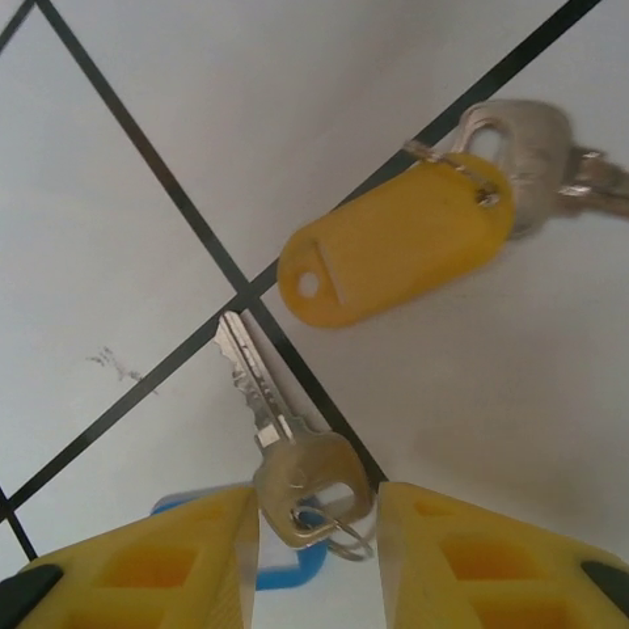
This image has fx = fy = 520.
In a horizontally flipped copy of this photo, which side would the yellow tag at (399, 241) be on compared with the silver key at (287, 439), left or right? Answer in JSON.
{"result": "left"}
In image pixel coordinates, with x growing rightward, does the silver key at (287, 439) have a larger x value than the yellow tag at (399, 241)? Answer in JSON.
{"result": "no"}
